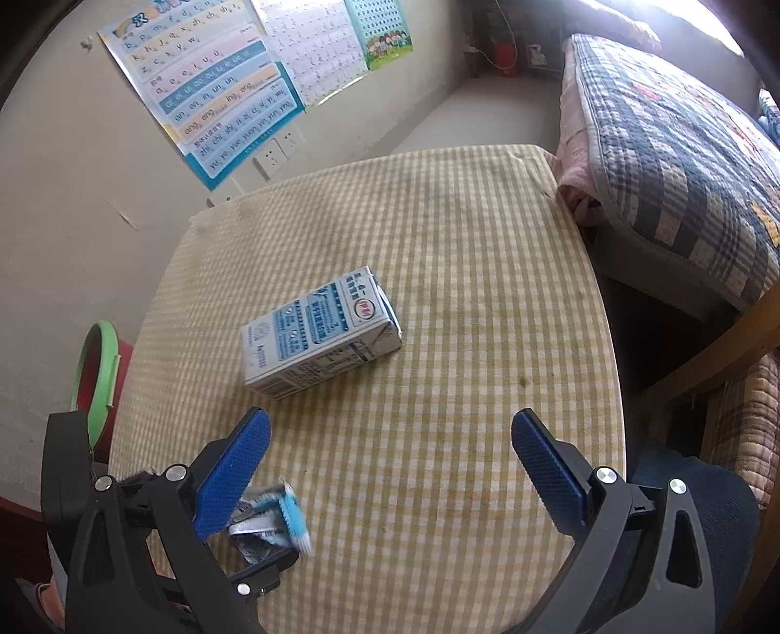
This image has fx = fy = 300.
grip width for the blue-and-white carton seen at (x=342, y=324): 2.4 inches
